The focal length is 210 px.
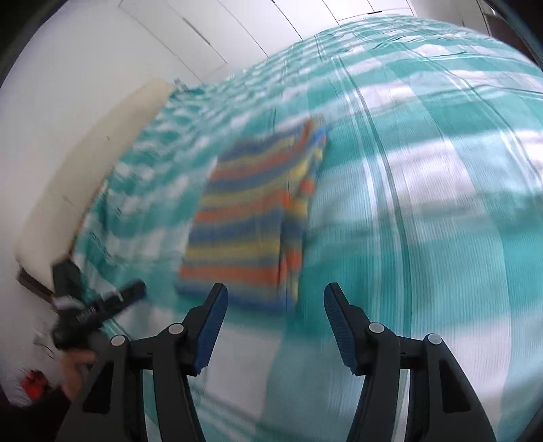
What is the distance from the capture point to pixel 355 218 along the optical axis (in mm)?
159

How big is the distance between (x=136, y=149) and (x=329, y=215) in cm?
98.5

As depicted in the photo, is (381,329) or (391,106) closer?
(381,329)

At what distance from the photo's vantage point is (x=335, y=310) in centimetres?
9.2

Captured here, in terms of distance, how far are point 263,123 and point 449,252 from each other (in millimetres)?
385

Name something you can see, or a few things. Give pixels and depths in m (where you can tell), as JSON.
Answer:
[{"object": "white wall", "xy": [68, 85]}, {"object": "striped folded garment", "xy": [251, 218], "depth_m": 0.236}]

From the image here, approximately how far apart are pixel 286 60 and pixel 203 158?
68.3 cm

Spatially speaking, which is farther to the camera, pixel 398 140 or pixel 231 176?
pixel 231 176

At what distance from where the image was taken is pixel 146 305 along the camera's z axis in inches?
11.22

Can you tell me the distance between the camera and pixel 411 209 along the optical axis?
131mm

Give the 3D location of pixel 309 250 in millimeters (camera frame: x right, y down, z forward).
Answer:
(28, 14, 168)

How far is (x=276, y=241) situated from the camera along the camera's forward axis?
0.194m

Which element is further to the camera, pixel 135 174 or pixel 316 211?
pixel 135 174

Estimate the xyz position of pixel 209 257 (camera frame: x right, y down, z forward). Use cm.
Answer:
(-7.8, 2.8, 24.3)

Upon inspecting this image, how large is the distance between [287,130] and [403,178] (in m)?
0.213

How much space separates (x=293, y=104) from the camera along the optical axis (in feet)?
1.135

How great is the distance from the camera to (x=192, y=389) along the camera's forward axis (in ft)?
0.492

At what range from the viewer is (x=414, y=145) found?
0.504 ft
